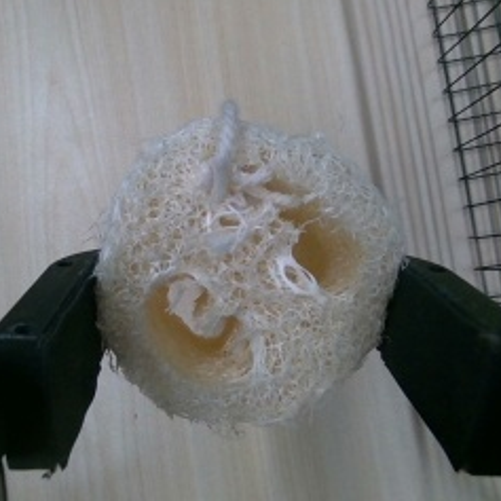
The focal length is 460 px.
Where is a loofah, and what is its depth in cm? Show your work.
Position in the image: (246, 269)
Endpoints: (188, 417), (294, 139)
Size in pixels = √((294 − 188)² + (417 − 139)²) = 298 px
Physical size ≈ 5.2 cm
Depth = focal length × physical size ÷ size in pixels = 460 × 5.2 ÷ 298 = 8.0 cm
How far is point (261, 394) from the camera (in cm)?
7.8
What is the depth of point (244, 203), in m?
0.075
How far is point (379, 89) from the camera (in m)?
0.207
